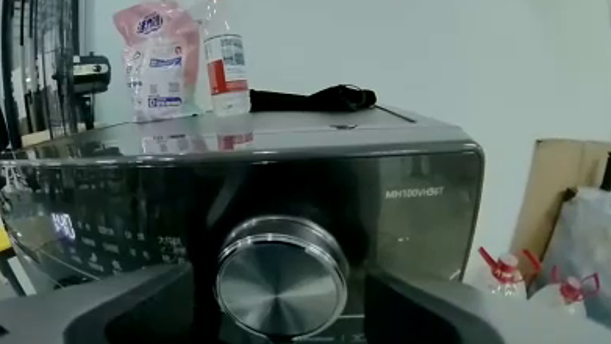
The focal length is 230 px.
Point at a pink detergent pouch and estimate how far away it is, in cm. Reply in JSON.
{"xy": [160, 33], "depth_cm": 41.0}
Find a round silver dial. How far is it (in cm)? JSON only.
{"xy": [282, 269], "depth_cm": 9.2}
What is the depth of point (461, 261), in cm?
9.9
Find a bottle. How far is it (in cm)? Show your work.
Position in the image: (222, 44)
Edge pixels: (204, 50), (243, 45)
Size in the image = √((243 - 204)² + (50 - 45)²) = 39 px
Real size ≈ 6.1 cm
Distance from the camera = focal length × real size / size in the image = 230 × 6.1 / 39 = 36.0 cm
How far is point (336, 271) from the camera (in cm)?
9.0
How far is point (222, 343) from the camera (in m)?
0.115
